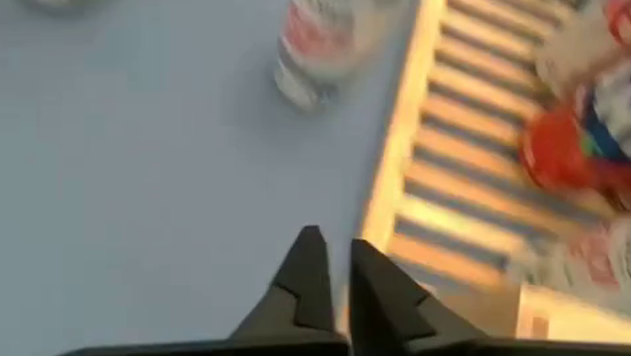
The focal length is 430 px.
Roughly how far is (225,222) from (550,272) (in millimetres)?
215

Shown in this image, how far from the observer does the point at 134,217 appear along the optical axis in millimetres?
271

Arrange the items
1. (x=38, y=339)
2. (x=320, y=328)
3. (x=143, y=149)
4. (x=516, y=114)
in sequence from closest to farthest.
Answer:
(x=320, y=328)
(x=38, y=339)
(x=143, y=149)
(x=516, y=114)

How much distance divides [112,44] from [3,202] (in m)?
0.133

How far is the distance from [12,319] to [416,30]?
1.128 feet

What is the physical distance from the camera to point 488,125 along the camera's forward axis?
34.4 cm

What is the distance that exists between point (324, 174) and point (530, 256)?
0.153m

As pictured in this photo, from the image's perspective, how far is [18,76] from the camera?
29.1 cm

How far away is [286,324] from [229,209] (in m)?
0.229

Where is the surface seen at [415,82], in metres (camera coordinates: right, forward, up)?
(0.076, 0.334, 0.073)

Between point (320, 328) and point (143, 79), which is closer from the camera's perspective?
point (320, 328)

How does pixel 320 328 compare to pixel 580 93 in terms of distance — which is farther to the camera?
pixel 580 93

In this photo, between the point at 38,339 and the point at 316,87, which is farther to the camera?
the point at 316,87

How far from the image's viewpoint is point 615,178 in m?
0.284

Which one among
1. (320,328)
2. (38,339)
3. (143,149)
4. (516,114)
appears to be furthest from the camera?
(516,114)

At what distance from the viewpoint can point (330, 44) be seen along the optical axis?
0.242 meters

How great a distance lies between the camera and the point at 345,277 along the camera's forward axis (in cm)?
28.0

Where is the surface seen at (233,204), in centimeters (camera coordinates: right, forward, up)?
(-5.5, 28.6, -1.7)

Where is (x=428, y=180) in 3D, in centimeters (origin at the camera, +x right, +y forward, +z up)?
(8.1, 31.6, -0.2)

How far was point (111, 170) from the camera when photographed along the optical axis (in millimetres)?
279

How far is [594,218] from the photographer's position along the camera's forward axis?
333mm

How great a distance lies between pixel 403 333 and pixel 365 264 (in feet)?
0.073

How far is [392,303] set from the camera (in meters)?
0.079
